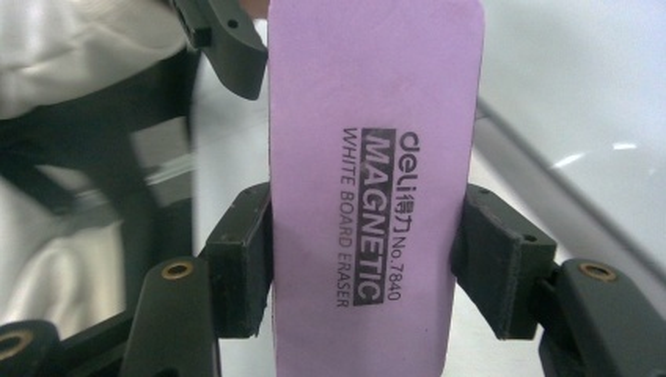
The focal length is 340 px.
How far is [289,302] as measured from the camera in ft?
0.283

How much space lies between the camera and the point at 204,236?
0.733 ft

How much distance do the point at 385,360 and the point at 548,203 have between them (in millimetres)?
145

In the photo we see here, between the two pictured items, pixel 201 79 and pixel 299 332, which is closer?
pixel 299 332

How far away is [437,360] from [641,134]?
0.205m

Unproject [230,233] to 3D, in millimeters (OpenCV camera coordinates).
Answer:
(-22, 10, 73)

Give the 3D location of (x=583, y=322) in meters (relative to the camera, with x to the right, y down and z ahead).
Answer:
(0.041, 0.022, 0.056)

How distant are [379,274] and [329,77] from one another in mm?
49

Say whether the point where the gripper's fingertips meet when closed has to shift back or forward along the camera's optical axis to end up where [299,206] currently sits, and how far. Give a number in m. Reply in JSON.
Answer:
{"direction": "back", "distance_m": 0.030}

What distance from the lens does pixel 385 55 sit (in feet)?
0.247

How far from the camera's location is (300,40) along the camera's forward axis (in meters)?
0.074

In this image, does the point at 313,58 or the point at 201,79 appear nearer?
the point at 313,58

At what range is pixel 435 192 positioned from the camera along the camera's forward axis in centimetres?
8.4

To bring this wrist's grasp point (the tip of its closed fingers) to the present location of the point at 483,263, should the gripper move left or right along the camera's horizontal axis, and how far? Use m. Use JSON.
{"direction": "right", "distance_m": 0.026}

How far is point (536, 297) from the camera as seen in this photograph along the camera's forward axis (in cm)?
7.0

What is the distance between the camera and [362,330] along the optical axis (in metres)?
0.088

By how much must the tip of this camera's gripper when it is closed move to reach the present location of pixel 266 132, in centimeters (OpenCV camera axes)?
(-6.3, -5.2, 16.6)

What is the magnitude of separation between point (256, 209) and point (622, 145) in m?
0.224

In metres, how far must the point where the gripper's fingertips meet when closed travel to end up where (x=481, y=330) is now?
0.091

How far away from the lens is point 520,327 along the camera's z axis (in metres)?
0.073

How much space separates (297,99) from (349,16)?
0.021m

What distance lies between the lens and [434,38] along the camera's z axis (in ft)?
0.247

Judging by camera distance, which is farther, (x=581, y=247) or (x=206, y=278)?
(x=581, y=247)

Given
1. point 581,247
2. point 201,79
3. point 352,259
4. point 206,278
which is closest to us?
point 206,278

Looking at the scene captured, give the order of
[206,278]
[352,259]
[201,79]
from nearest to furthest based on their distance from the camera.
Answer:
[206,278] < [352,259] < [201,79]

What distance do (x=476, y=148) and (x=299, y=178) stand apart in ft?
0.565

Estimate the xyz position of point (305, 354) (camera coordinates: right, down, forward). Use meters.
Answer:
(-0.007, 0.043, 0.088)
